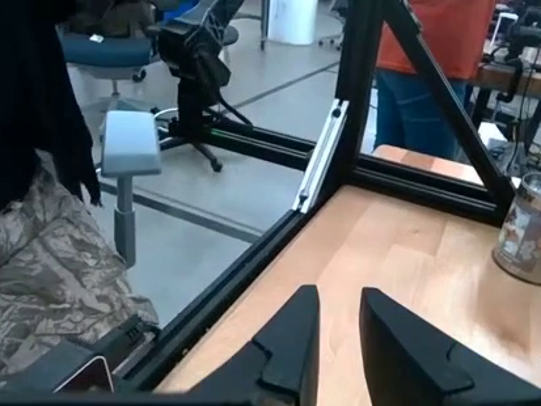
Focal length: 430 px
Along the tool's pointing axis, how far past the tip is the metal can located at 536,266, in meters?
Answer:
0.277 m
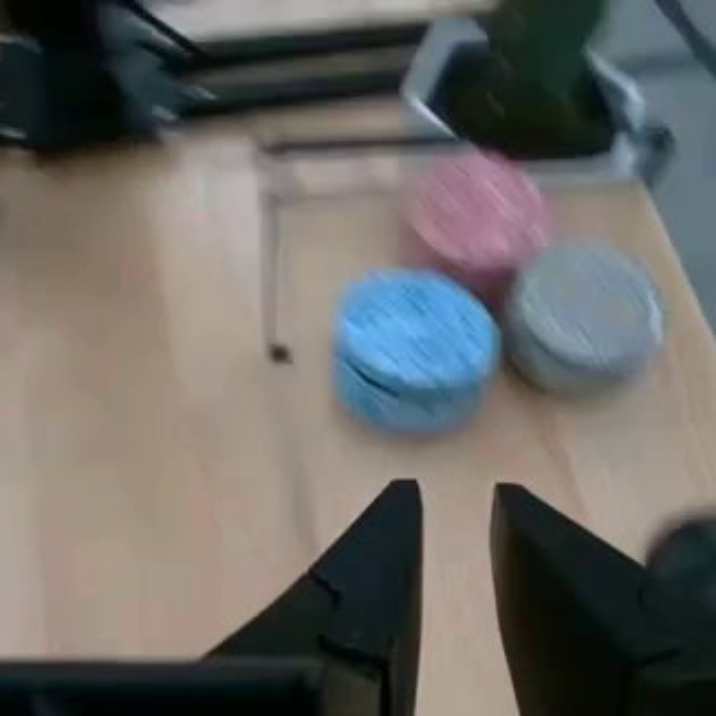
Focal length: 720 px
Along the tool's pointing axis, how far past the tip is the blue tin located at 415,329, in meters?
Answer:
0.160 m
